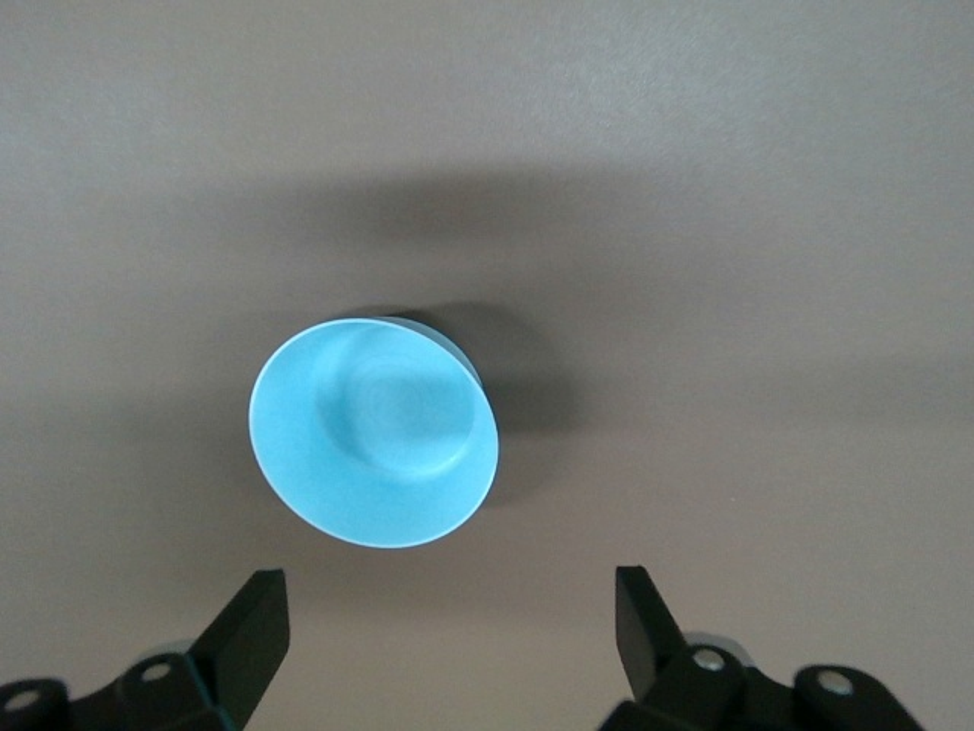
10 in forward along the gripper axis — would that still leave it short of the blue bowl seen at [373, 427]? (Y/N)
N

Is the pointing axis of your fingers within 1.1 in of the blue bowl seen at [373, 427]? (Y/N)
N

